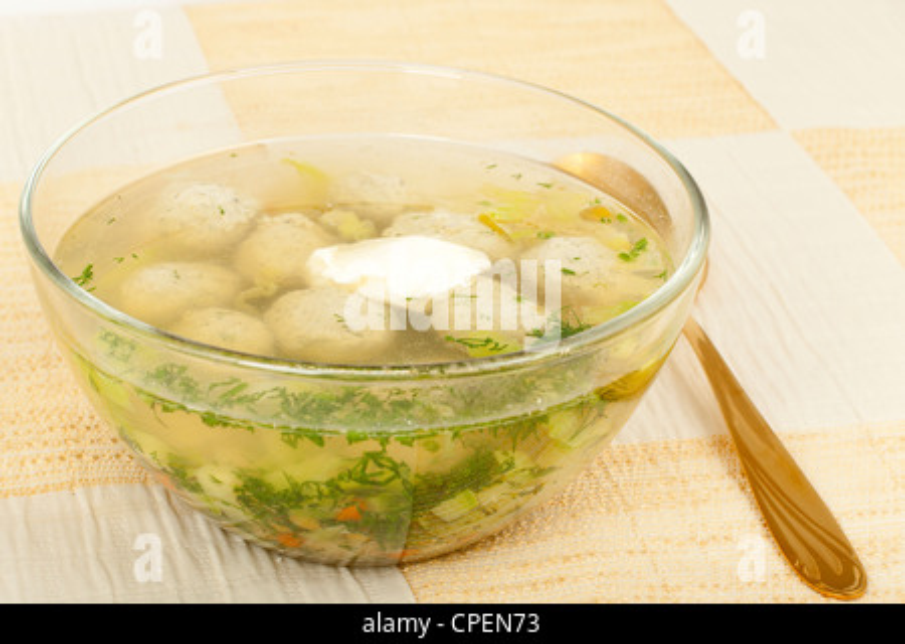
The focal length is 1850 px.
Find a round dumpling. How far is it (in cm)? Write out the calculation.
Position in the image: (326, 327)
Edge pixels: (264, 316), (391, 339)
Apparent size = √((391 - 264)² + (339 - 316)²) = 129 px
Physical size ≈ 3.0 cm
Depth = focal length × physical size / apparent size = 1850 × 3.0 / 129 = 43.0 cm
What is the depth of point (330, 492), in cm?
39.7
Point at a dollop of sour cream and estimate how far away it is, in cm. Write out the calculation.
Position in the image: (399, 266)
Edge pixels: (308, 266), (489, 266)
Apparent size = 489 - 308 = 181 px
Physical size ≈ 4.6 cm
Depth = focal length × physical size / apparent size = 1850 × 4.6 / 181 = 47.0 cm
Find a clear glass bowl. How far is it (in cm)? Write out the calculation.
Position in the image: (358, 417)
Edge pixels: (39, 290), (666, 357)
Apparent size = √((666 - 39)² + (357 - 290)²) = 631 px
Physical size ≈ 13.9 cm
Depth = focal length × physical size / apparent size = 1850 × 13.9 / 631 = 40.8 cm
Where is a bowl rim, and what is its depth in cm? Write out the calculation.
Position in the image: (375, 373)
Edge pixels: (19, 210), (706, 252)
Apparent size = √((706 - 19)² + (252 - 210)²) = 688 px
Physical size ≈ 15.2 cm
Depth = focal length × physical size / apparent size = 1850 × 15.2 / 688 = 40.9 cm
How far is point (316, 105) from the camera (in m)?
0.525
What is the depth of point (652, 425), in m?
0.495
